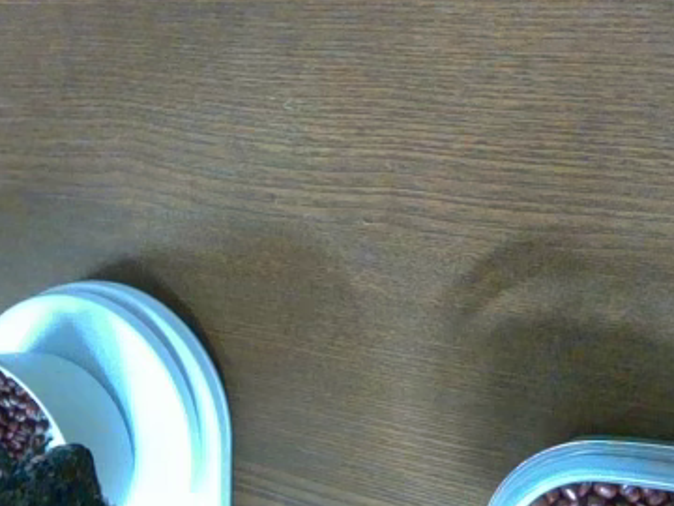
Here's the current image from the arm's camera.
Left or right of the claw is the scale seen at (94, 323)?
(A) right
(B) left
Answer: (B) left
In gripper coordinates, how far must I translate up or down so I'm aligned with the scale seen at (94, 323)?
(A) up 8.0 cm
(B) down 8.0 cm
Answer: (B) down 8.0 cm
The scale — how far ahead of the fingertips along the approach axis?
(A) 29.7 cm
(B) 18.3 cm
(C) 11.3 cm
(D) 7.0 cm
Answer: (B) 18.3 cm
